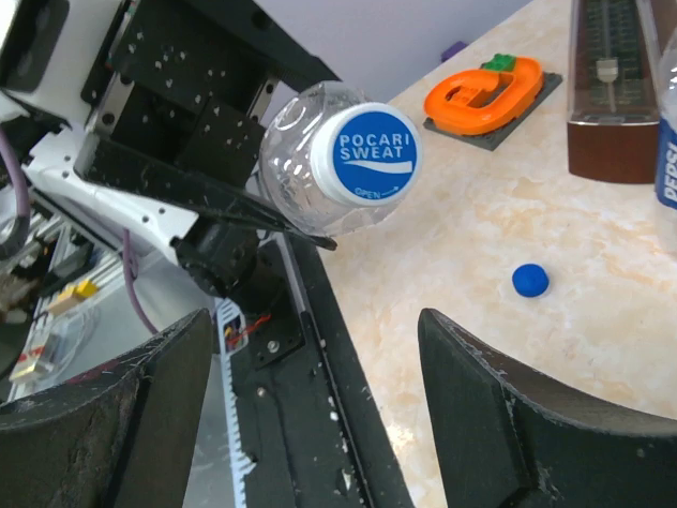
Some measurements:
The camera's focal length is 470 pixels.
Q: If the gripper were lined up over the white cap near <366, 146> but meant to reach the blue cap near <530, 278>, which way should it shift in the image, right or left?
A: Right.
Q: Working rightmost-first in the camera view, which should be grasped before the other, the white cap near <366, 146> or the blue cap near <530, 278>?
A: The blue cap.
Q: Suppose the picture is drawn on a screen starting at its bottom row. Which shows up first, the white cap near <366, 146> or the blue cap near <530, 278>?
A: The blue cap.
